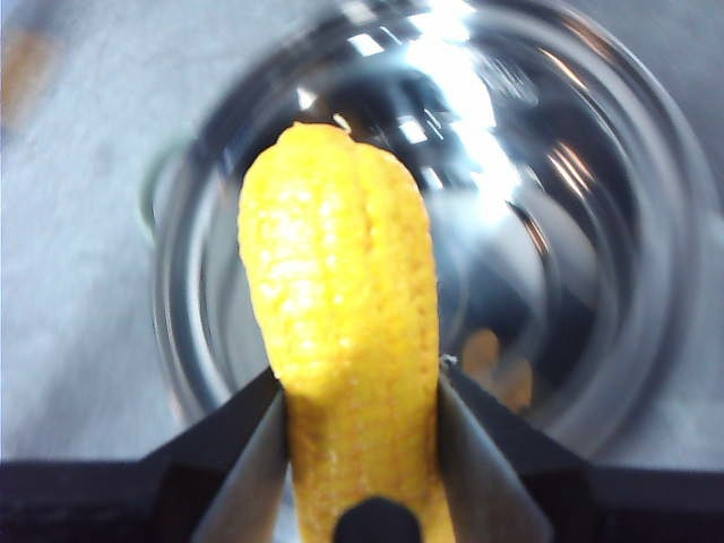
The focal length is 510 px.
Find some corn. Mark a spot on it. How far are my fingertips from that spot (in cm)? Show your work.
Where the fingertips would meet: pixel (370, 368), depth ≈ 13.4 cm
Corn: pixel (335, 243), depth ≈ 9.9 cm
Ahead = object depth − fingertip depth = 9.9 − 13.4 = -3.5 cm
Right of the fingertips ≈ -0.7 cm
Down from the fingertips ≈ -3.1 cm
Straight-line distance = √(ahead² + right² + down²) = √((-3.5)² + (-0.7)² + (-3.1)²) = 4.7 cm
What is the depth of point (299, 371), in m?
0.10
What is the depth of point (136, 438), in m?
0.39
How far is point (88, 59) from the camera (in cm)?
53.0
